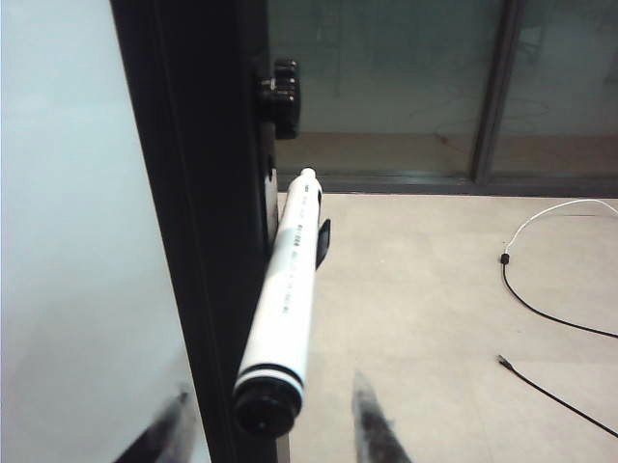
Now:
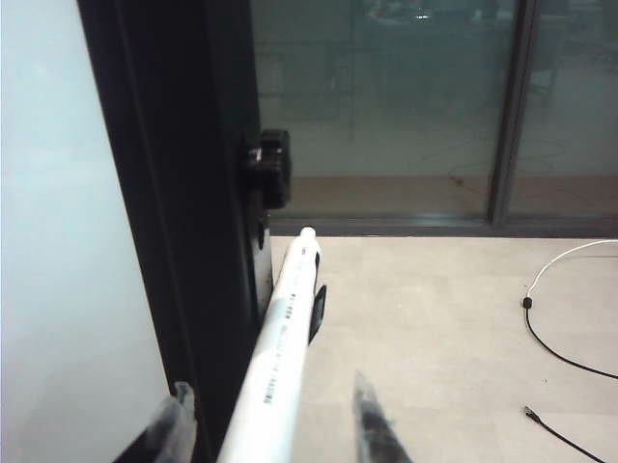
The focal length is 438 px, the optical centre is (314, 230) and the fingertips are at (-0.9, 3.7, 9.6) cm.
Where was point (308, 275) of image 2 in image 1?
[312, 209]
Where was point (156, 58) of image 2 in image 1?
out of view
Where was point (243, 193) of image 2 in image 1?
[257, 124]
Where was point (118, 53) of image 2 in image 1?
out of view
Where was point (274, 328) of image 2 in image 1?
[285, 253]
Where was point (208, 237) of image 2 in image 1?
[224, 166]
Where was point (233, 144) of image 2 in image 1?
[249, 73]
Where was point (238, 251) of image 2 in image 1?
[253, 180]
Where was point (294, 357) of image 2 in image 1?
[304, 279]
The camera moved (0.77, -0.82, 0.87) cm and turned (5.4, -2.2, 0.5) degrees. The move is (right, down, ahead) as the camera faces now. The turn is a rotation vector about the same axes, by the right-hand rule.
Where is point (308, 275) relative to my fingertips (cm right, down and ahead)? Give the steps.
In image 1: (312, 209)
Lens distortion: small
With the camera's turn undone = (312, 209) rotated by (-5.4, 2.2, -0.5) degrees = (329, 250)
Parallax in y = 250 - 275 = -25 px
Pixels from centre = 250 - 230 = 20 px
Depth = (focal length * move down - pixels from centre * move ahead) / parallax = (438 * (-0.82) - 20 * 0.87) / (-25) = (-359.16 - 17.4) / (-25) = -376.56 / (-25) = 15.1 cm
Right of the camera = (x - centre x) * depth / focal length = (308 - 314) * 15.1 / 438 = -0.2 cm
Down from the camera = (y - centre y) * depth / focal length = (275 - 230) * 15.1 / 438 = 1.6 cm
Offset = (right, down, depth) - fingertips = (-0.2, 1.6, 15.1) - (-0.9, 3.7, 9.6) = (0.7, -2.1, 5.5) cm
Between the fingers? no
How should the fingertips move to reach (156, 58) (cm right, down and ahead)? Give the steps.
In image 1: out of view, so can't triangulate
Depth by eye: about 9.4 cm
Right of the camera = (x - centre x) * depth / focal length = (156 - 314) * 9.4 / 438 = -3.4 cm
Down from the camera = (y - centre y) * depth / focal length = (58 - 230) * 9.4 / 438 = -3.7 cm
Offset = (right, down, depth) - fingertips = (-3.4, -3.7, 9.4) - (-0.9, 3.7, 9.6) = (-2.5, -7.4, -0.2) cm
Between the fingers? no
